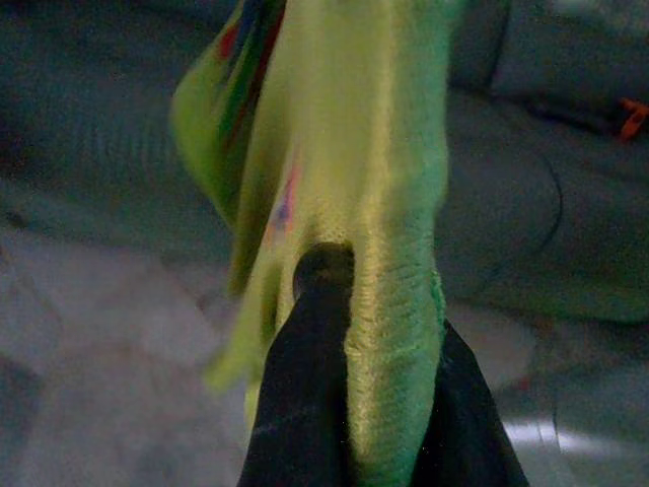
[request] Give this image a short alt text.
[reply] Black gripper holding yellow-green knitted fabric
[request] Depth check: is the spot at pixel x=555, y=444 in front of the spot at pixel x=130, y=316 from the camera's point of view? True or false?
[reply] True
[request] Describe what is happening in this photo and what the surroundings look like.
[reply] Two black gripper fingers are pinching a piece of yellow-green knitted fabric that has a few red and blue markings on it. Behind it is a dark grey, cushioned surface that looks like a sofa, with a small orange item at the right. The scene is dim and slightly blurry, with a pale, stone-like floor visible below.
